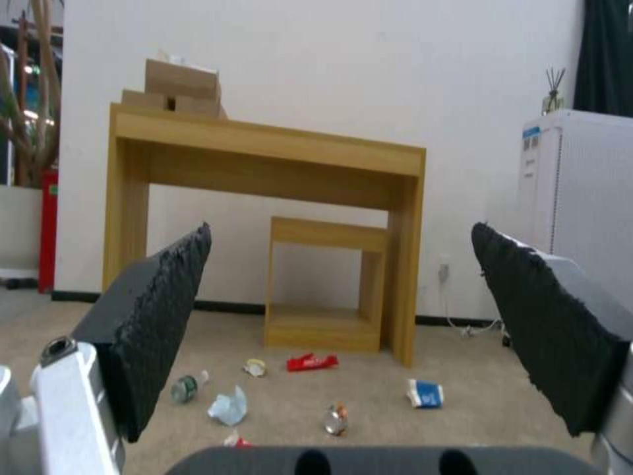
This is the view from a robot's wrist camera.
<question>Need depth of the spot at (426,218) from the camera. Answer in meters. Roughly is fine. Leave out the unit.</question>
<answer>2.15</answer>
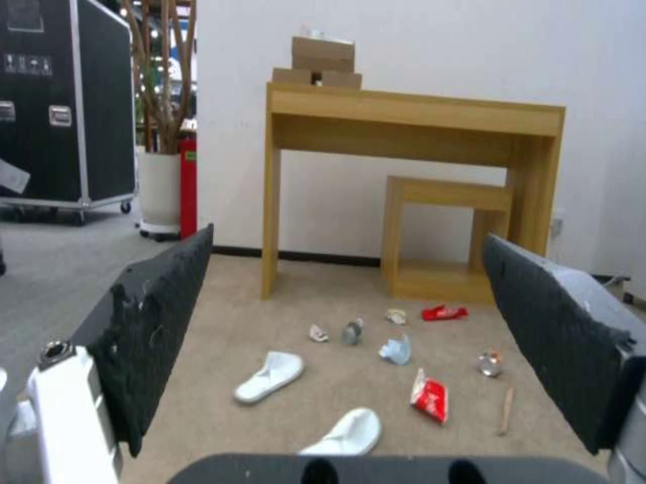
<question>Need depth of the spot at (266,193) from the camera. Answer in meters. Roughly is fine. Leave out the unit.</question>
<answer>1.52</answer>
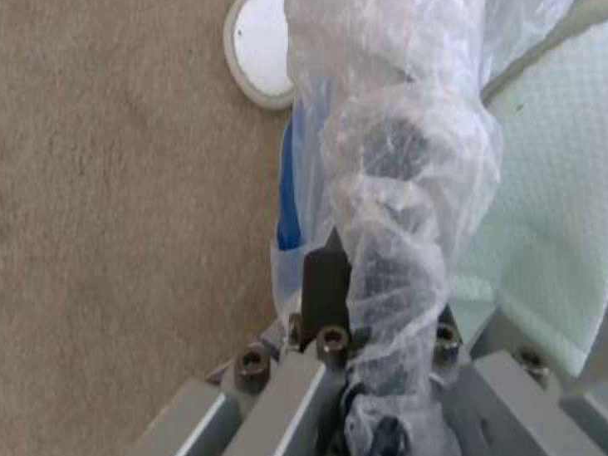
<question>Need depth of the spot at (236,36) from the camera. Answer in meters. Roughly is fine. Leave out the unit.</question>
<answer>0.37</answer>
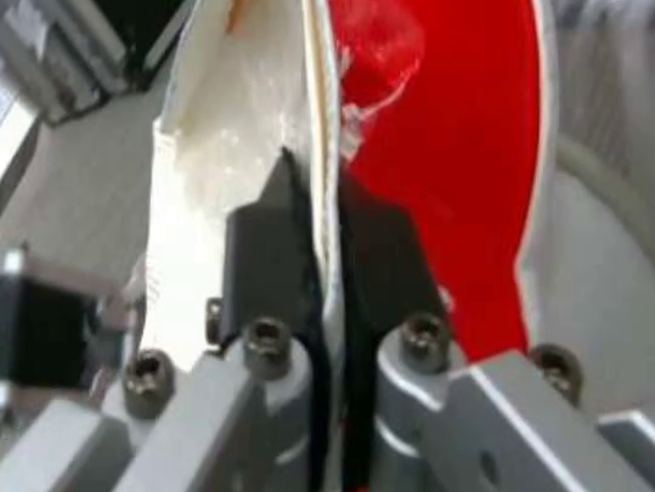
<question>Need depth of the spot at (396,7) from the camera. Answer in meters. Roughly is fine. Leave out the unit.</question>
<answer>0.15</answer>
